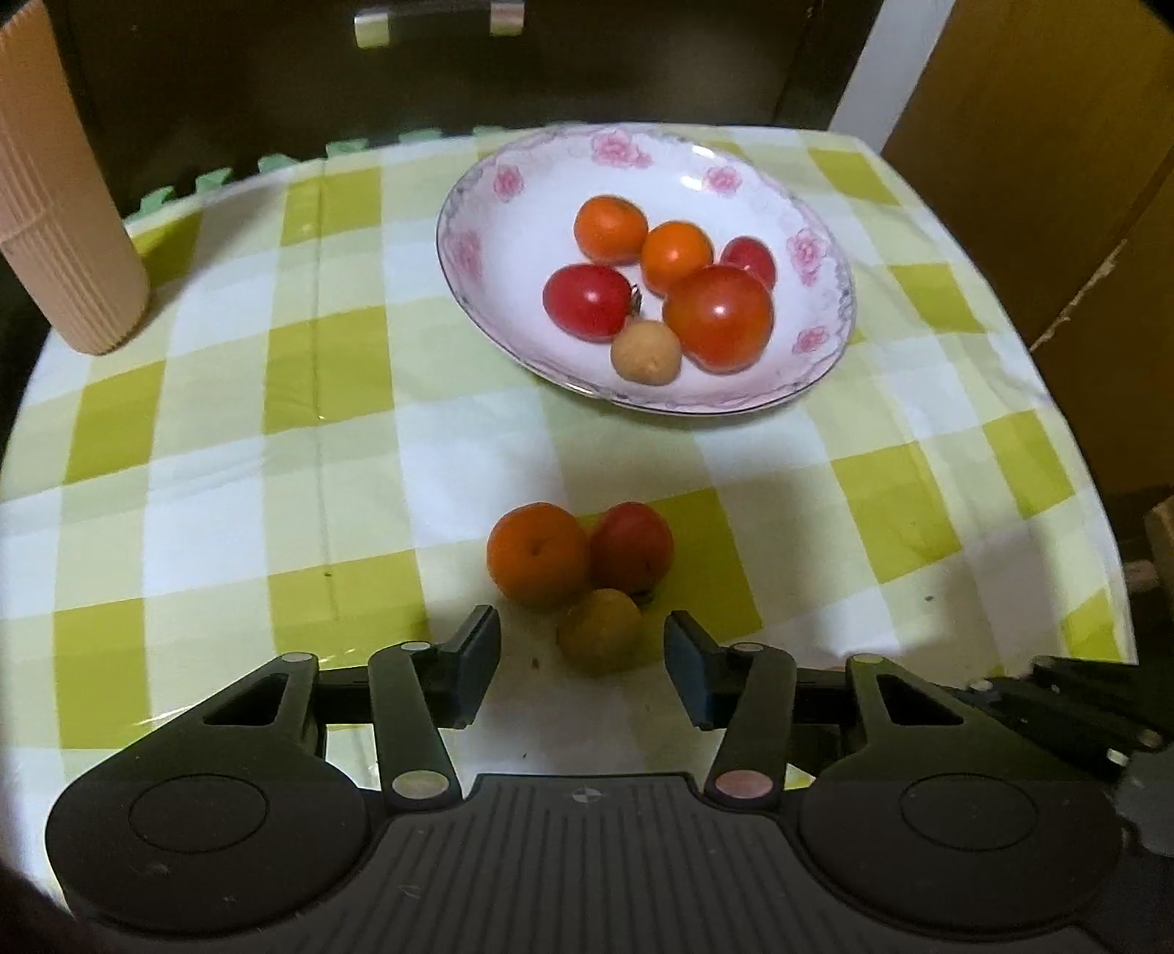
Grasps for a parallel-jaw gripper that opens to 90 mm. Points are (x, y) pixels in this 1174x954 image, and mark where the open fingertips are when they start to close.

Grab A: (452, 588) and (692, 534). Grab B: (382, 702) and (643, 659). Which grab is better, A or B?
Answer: A

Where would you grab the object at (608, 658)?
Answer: [[466, 520], [672, 647]]

